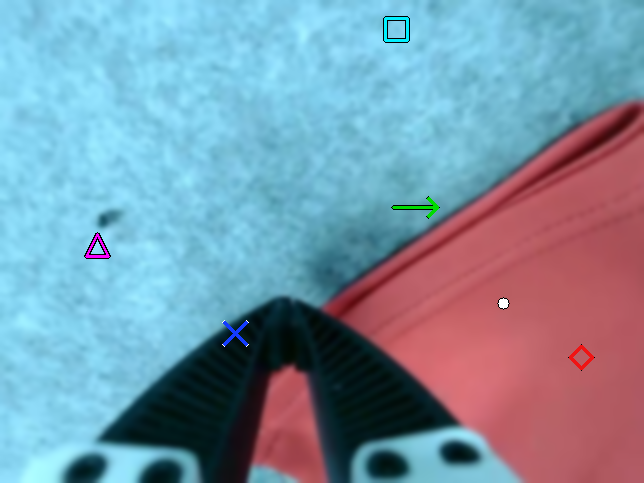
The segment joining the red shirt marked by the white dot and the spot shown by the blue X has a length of 7.2 cm.
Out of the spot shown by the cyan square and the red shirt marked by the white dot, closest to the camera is the spot shown by the cyan square.
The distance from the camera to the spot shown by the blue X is 11.2 cm.
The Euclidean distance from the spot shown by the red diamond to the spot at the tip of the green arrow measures 7.0 cm.
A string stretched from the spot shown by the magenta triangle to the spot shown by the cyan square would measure 9.6 cm.
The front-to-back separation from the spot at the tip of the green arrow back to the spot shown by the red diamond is 2.2 cm.
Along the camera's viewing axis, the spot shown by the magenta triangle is 12.9 cm out.
